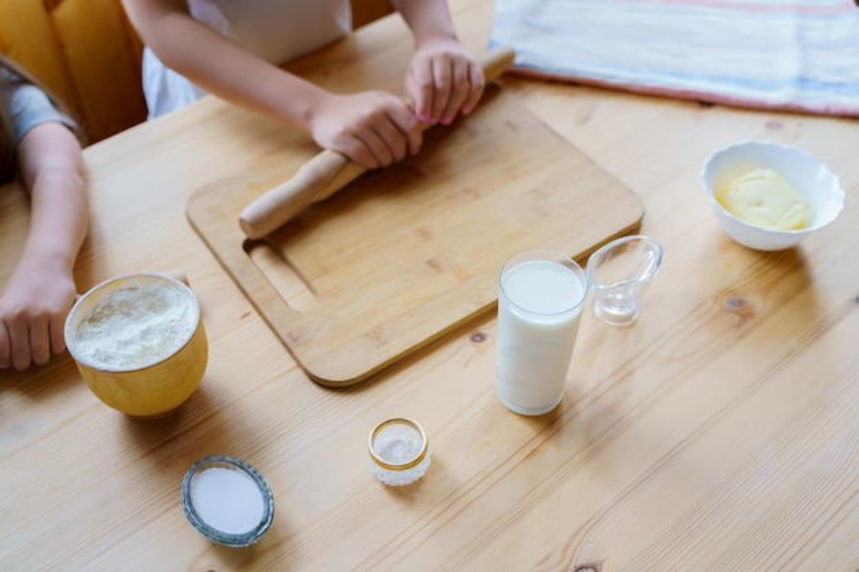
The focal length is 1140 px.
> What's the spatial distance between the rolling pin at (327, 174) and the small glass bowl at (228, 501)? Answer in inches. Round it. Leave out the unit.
14
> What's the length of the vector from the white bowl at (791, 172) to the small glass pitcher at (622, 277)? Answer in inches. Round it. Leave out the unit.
8
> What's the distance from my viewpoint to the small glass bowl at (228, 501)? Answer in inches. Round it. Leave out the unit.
35
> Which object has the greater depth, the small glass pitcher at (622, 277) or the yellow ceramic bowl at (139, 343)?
small glass pitcher
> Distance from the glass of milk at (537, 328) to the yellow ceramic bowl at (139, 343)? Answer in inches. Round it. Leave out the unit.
12
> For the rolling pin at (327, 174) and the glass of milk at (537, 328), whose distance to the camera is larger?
rolling pin
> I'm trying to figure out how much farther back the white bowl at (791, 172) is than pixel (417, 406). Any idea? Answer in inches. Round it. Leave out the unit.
6
